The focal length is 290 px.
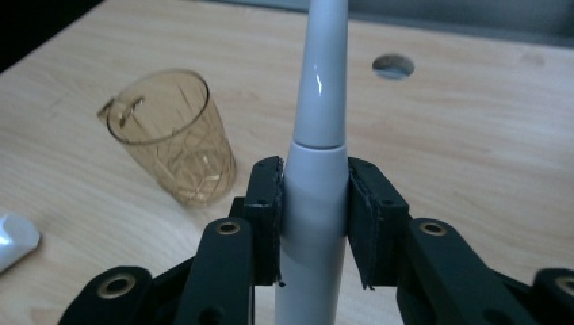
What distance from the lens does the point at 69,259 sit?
0.858 ft

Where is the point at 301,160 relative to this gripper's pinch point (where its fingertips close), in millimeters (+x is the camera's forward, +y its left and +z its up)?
(-25, 4, 9)

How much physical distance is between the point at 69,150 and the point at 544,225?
0.473 metres

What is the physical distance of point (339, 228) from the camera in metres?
0.094

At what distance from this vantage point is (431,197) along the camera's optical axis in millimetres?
255

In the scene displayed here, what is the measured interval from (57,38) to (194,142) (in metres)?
0.465

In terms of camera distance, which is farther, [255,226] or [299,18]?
[299,18]

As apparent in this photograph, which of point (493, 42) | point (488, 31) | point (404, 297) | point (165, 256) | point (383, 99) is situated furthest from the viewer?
point (488, 31)

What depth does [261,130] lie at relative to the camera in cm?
32.1

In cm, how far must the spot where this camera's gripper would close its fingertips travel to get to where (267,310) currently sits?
14.9

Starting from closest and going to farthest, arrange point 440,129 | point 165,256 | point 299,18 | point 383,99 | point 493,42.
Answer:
point 165,256
point 440,129
point 383,99
point 493,42
point 299,18

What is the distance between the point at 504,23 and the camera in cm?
124.8

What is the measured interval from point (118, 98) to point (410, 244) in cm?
23.5

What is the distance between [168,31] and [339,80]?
46.7cm

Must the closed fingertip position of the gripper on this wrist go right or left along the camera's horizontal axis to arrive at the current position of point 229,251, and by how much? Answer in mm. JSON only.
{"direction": "left", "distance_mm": 21}

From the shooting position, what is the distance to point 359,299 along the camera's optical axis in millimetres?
216

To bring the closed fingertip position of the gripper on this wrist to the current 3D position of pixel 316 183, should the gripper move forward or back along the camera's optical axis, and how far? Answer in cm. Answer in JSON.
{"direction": "back", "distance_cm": 2.5}

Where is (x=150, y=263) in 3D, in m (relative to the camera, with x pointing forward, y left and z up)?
(0.250, 0.115, -0.086)

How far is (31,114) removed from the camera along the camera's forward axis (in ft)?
1.261

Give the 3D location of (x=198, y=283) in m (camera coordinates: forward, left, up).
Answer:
(0.054, 0.016, -0.022)

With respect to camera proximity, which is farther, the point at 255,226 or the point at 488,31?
the point at 488,31

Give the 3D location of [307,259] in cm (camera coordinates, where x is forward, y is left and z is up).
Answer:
(9.5, -0.7, -3.1)

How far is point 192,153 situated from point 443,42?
33.9cm

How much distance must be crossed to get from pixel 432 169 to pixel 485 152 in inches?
2.15

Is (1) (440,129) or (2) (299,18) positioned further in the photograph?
(2) (299,18)

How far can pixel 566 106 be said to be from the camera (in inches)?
11.50

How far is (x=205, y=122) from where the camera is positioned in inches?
8.30
